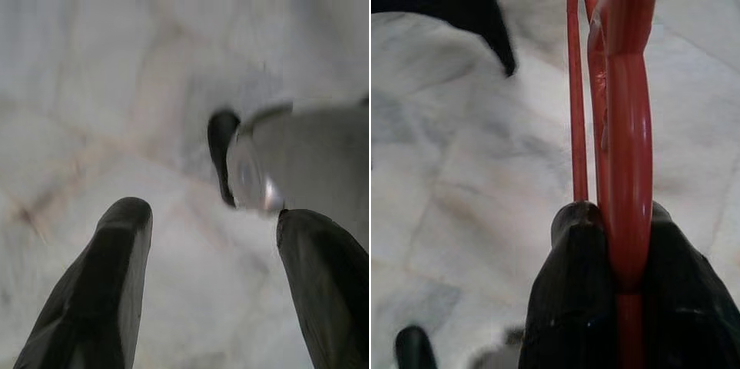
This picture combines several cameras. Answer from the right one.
Estimate how far from the lens the spot at (536,181) is. Tell me briefly.
Roughly 69.2 cm from the viewpoint.

Estimate how far from the lens the spot at (625,24) is. Tell me briefly.
Roughly 6.0 cm from the viewpoint.

Estimate how far from the lens the spot at (442,159) is. Tell me briefly.
Roughly 69.1 cm from the viewpoint.

Estimate how far from the lens the spot at (644,231) is. Tell me briefly.
Roughly 6.3 cm from the viewpoint.

Estimate how far from the lens the spot at (675,185) is. Tell me briefly.
Roughly 68.5 cm from the viewpoint.

